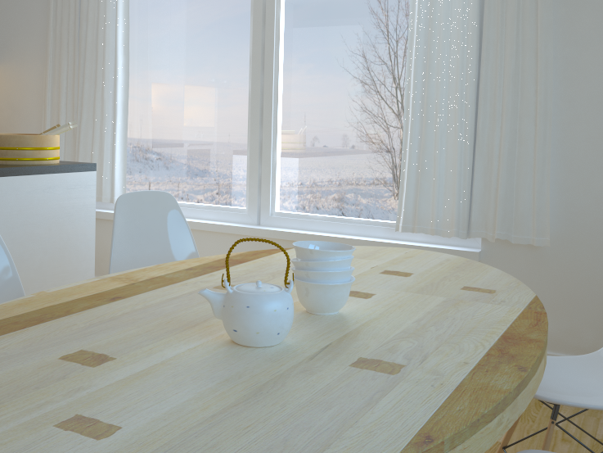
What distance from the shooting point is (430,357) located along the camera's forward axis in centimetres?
145

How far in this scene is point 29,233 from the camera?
128 inches

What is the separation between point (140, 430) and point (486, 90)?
9.73 ft

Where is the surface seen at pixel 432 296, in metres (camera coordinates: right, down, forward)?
(0.35, 0.18, 1.96)

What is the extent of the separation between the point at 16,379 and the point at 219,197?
3.40m

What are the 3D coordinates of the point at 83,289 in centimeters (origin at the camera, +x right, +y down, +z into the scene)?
(-57, 16, 189)

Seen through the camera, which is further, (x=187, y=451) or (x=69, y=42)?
(x=69, y=42)

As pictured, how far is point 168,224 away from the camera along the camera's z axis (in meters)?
2.82

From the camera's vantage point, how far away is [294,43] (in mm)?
4252

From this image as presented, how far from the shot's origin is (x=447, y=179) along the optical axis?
3.72 metres

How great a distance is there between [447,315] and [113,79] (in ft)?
11.8

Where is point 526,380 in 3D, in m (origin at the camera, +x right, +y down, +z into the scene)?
(0.41, 0.28, 1.37)

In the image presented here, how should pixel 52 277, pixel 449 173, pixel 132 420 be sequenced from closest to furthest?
pixel 132 420 < pixel 52 277 < pixel 449 173

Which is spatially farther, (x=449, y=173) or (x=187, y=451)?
(x=449, y=173)

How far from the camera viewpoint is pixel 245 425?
43.2 inches

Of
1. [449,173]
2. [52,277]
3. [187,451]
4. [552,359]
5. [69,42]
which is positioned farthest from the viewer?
[69,42]

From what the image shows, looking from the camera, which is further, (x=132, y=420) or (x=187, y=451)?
(x=132, y=420)

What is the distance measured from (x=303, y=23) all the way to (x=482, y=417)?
11.1ft

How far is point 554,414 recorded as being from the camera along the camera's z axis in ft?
6.68

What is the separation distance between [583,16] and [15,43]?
388 centimetres

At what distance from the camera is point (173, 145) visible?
4732 mm

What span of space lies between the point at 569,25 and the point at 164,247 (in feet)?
7.26

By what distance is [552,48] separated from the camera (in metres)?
3.47
